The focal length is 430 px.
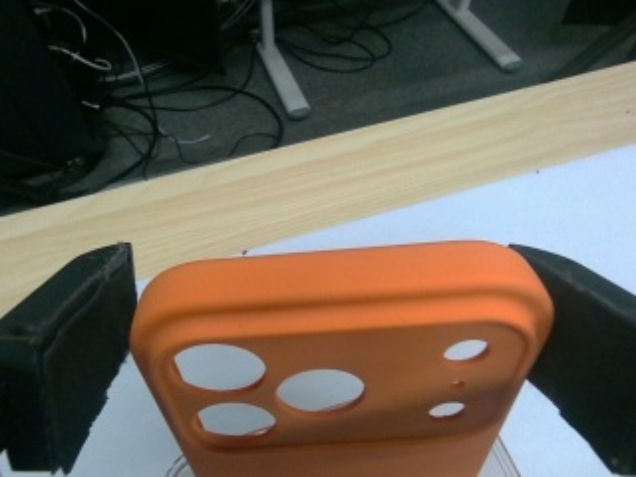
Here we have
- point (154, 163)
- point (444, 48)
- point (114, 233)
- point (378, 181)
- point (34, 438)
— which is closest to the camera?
point (34, 438)

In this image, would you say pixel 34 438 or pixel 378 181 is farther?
pixel 378 181

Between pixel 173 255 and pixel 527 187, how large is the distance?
0.764 ft

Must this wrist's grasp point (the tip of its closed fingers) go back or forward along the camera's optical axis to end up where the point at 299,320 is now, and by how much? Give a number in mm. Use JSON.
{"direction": "back", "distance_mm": 45}

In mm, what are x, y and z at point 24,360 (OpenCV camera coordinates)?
(-42, 17, 58)

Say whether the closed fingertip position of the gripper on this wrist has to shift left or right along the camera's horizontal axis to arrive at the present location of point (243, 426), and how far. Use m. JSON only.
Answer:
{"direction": "left", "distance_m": 0.034}

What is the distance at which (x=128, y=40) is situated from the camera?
51.95 inches

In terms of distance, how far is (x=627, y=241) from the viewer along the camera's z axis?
10.44 inches

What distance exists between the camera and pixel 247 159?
328 mm

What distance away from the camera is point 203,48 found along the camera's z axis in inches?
49.68

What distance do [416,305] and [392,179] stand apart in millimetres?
256

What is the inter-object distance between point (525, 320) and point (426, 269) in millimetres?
18

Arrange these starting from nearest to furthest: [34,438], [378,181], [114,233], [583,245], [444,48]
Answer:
[34,438], [583,245], [114,233], [378,181], [444,48]

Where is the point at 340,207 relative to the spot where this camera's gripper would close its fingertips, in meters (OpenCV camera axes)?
(0.016, -0.029, 0.189)

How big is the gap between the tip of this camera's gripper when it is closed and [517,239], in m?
0.191

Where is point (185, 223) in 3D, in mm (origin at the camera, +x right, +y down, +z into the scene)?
(-92, -10, 294)

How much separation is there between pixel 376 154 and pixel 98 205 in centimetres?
21.0

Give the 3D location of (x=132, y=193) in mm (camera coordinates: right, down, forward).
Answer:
(-137, -33, 307)

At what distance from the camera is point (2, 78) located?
91.0cm

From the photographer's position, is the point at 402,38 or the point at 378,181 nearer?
the point at 378,181

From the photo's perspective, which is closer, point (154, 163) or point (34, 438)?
point (34, 438)

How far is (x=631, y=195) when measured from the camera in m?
0.285

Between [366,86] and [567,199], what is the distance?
125.6cm

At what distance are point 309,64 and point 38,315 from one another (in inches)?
61.93

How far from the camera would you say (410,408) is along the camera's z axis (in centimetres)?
8.7

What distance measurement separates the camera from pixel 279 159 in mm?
327

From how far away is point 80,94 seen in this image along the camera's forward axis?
3.847ft
